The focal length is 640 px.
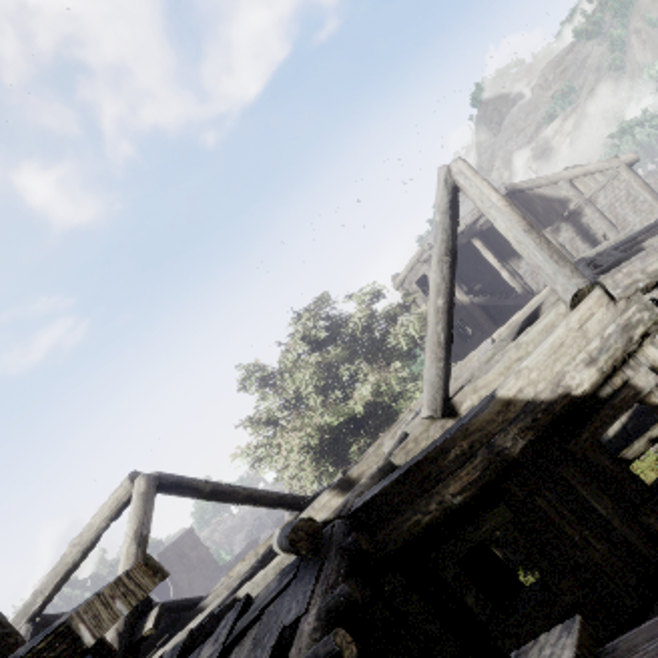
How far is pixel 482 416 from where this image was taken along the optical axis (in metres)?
7.92

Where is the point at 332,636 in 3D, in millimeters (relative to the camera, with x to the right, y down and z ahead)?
(91, 2805, 6320)

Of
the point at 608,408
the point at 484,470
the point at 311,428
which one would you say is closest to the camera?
the point at 608,408

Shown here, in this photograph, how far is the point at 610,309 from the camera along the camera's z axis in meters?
7.26

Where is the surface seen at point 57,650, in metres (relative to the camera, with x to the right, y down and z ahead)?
(-0.90, 1.08, 2.47)

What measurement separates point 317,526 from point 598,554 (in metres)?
3.39

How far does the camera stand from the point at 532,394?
7681 millimetres

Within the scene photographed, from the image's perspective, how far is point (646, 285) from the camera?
7109 mm

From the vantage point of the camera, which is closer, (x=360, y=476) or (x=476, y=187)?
(x=476, y=187)

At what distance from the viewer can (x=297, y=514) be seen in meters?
18.0

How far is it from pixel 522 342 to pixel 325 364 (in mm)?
16710

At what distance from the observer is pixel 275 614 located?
7.94 m

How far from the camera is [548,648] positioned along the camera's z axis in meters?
2.06

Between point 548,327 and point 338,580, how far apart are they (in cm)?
494

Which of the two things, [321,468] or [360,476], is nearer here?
[360,476]

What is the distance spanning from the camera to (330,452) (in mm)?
27120

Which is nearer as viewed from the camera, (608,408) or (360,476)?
(608,408)

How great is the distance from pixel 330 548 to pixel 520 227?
4985mm

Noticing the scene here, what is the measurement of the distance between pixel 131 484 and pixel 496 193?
9767 mm

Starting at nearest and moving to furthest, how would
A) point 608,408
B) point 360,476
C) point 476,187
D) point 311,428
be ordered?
1. point 608,408
2. point 476,187
3. point 360,476
4. point 311,428

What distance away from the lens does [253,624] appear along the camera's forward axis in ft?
27.3

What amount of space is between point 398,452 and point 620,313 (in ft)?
16.0

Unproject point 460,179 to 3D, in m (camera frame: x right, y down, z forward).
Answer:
(2.41, -2.71, 11.13)
